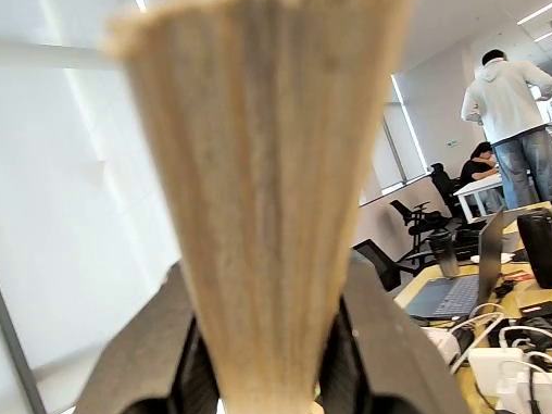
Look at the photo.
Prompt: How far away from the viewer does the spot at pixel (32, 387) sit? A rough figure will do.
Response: 115 centimeters

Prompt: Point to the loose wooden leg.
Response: (271, 165)

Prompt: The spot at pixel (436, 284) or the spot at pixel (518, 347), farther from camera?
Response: The spot at pixel (436, 284)

